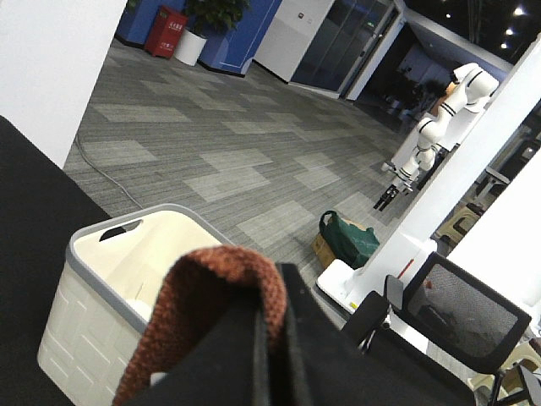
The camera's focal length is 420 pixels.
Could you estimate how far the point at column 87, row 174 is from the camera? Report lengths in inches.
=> 90.9
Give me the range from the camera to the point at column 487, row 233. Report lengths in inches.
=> 76.7
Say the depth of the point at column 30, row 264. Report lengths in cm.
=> 72.3
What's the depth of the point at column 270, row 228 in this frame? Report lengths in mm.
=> 2813
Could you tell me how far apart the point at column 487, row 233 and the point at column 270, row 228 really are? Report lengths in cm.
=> 132.6
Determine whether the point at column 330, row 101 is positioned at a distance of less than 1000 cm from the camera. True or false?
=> True.
